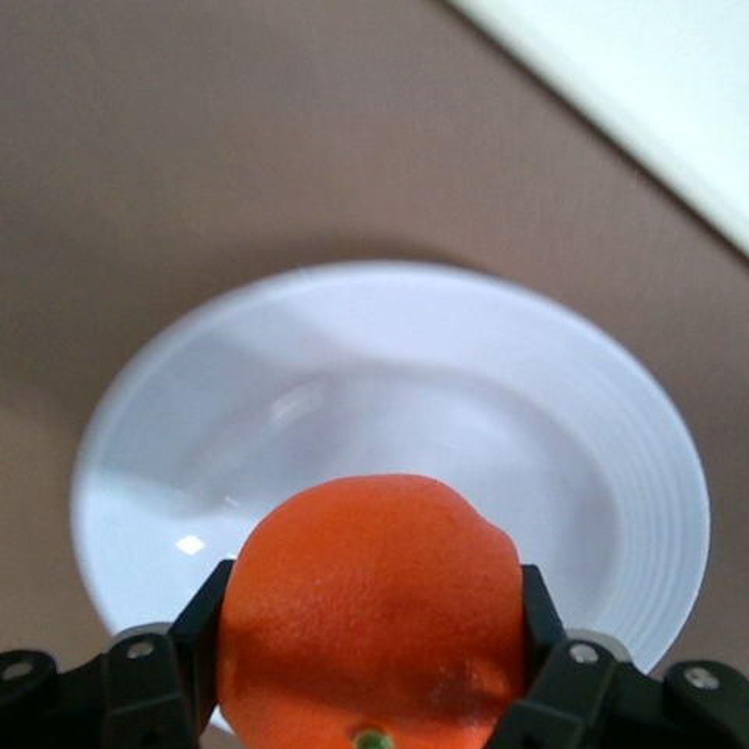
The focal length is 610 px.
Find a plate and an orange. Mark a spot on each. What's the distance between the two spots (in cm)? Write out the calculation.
Plate: pixel (323, 373), depth ≈ 19.8 cm
Orange: pixel (372, 628), depth ≈ 12.1 cm
Offset in the image plane ≈ 5.6 cm
Depth offset = 19.8 - 12.1 = 7.7 cm
Straight-line distance = √(offset in the image plane² + depth offset²) = √(5.6² + 7.7²) = 9.5 cm
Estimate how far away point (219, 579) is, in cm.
14.5
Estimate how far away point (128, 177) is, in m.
0.188
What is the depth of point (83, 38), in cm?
17.3
